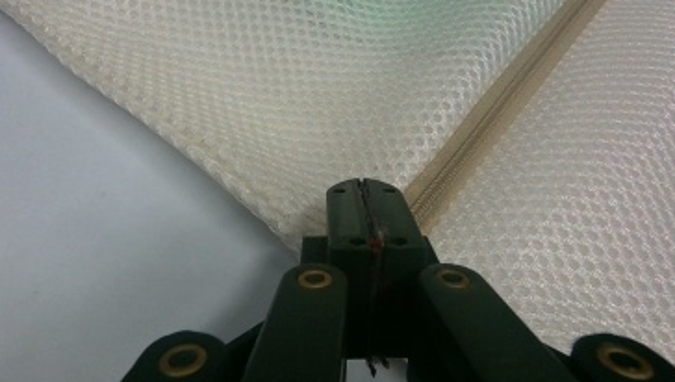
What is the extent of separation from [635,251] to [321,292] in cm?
9.3

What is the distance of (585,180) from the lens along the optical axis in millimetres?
122

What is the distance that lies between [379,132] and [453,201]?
0.029 m

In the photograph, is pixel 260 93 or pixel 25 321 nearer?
pixel 25 321

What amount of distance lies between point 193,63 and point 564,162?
0.122 m

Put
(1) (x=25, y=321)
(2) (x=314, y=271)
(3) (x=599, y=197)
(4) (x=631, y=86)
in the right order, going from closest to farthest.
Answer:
(2) (x=314, y=271) → (1) (x=25, y=321) → (3) (x=599, y=197) → (4) (x=631, y=86)

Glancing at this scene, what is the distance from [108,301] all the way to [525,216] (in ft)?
0.365

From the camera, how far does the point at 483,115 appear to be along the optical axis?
136 millimetres

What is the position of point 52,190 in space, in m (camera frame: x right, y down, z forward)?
(-0.082, 0.000, 0.112)

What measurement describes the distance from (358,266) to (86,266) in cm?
7.6

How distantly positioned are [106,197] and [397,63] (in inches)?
4.09

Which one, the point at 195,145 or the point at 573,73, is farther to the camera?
the point at 573,73

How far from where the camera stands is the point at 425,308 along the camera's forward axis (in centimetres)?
6.7

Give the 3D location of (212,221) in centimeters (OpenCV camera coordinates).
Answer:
(-3.6, 0.9, 11.4)

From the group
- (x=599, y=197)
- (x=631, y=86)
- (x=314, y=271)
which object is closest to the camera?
(x=314, y=271)

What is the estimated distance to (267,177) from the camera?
10.2cm

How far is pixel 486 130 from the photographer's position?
0.134 meters

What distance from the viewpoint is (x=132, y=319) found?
0.321 feet

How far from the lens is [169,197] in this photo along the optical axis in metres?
0.116

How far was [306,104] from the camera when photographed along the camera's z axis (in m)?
0.128

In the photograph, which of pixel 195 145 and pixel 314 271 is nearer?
pixel 314 271

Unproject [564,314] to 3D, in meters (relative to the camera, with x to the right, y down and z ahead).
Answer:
(0.054, 0.030, 0.097)

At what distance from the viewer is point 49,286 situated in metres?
0.099
